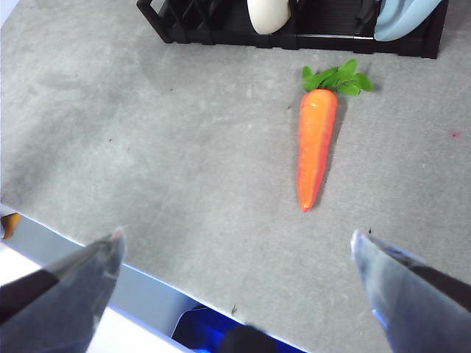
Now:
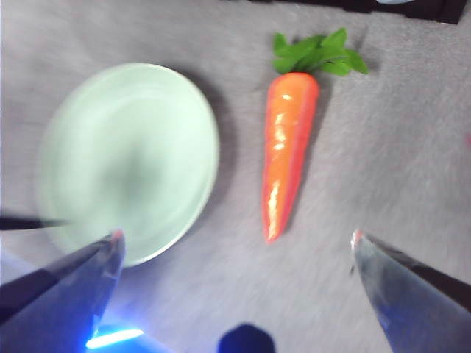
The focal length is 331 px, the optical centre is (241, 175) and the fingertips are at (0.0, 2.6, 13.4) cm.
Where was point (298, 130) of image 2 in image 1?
[323, 129]
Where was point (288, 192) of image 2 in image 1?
[316, 174]
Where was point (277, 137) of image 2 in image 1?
[307, 134]
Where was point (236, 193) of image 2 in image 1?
[274, 181]
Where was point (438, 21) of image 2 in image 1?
[423, 57]
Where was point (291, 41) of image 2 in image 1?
[315, 73]
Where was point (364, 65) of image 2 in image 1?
[371, 85]
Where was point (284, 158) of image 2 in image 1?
[313, 149]
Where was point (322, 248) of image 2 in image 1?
[345, 218]
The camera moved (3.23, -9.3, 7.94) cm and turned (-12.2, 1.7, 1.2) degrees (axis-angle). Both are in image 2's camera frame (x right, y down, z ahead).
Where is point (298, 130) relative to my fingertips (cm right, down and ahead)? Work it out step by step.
Match in image 1: (323, 129)
Lens distortion: small
With the camera's turn undone = (323, 129) rotated by (12.2, -1.7, -1.2) degrees = (315, 53)
Parallax in y = 53 - 130 = -77 px
Pixels from centre = 53 - 175 = -122 px
Depth = (focal length × move down - pixels from centre × move ahead) / parallax = (331 × (-9.3) - (-122) × 7.94) / (-77) = (-3078.3 - (-968.68)) / (-77) = -2109.62 / (-77) = 27.4 cm
Right of the camera = (x - centre x) × depth / focal length = (298 - 241) × 27.4 / 331 = 4.7 cm
Down from the camera = (y - centre y) × depth / focal length = (130 - 175) × 27.4 / 331 = -3.7 cm
Offset = (right, down, depth) - fingertips = (4.7, -3.7, 27.4) - (0.0, 2.6, 13.4) = (4.7, -6.3, 14.0) cm
Between the fingers? no
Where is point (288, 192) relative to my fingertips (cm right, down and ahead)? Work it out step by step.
Match in image 1: (316, 174)
Lens distortion: small
With the camera's turn undone = (316, 174) rotated by (12.2, -1.7, -1.2) degrees = (307, 101)
Parallax in y = 101 - 192 = -91 px
Pixels from centre = 101 - 175 = -74 px
Depth = (focal length × move down - pixels from centre × move ahead) / parallax = (331 × (-9.3) - (-74) × 7.94) / (-91) = (-3078.3 - (-587.56)) / (-91) = -2490.74 / (-91) = 27.4 cm
Right of the camera = (x - centre x) × depth / focal length = (288 - 241) × 27.4 / 331 = 3.9 cm
Down from the camera = (y - centre y) × depth / focal length = (192 - 175) × 27.4 / 331 = 1.4 cm
Offset = (right, down, depth) - fingertips = (3.9, 1.4, 27.4) - (0.0, 2.6, 13.4) = (3.9, -1.2, 14.0) cm
Between the fingers? no
